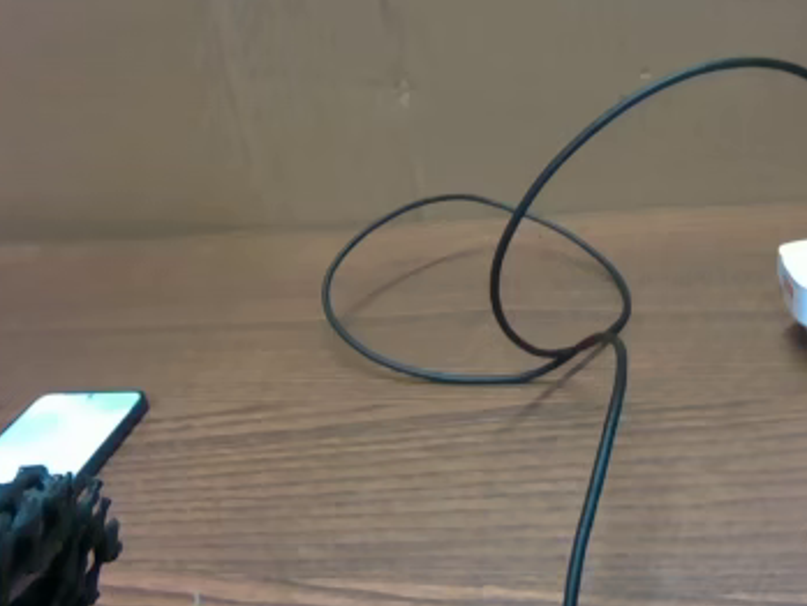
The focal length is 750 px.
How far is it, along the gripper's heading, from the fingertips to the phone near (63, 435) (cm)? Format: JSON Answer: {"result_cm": 26.4}
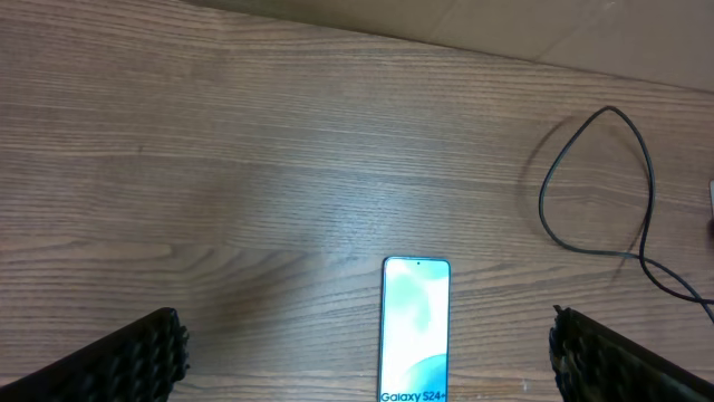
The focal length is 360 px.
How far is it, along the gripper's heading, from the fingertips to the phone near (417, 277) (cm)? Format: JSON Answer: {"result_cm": 24.5}
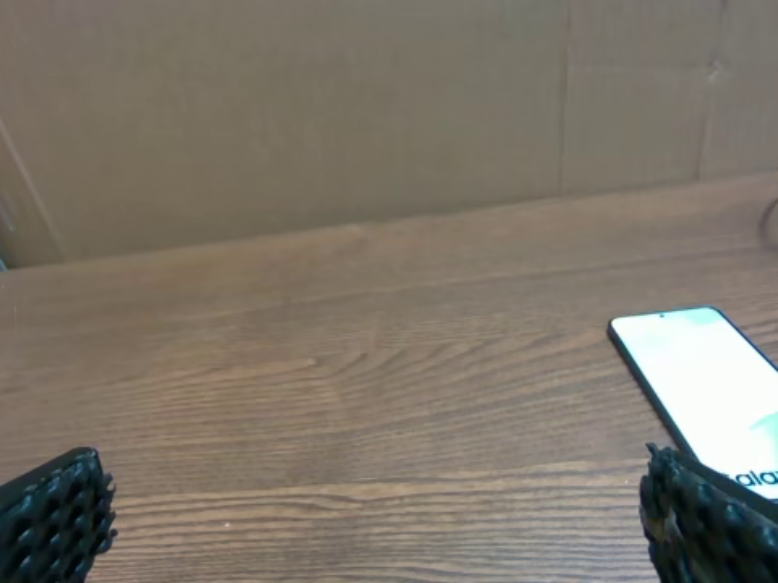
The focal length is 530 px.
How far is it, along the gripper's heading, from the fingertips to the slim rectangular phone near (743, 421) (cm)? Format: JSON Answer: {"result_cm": 15.3}
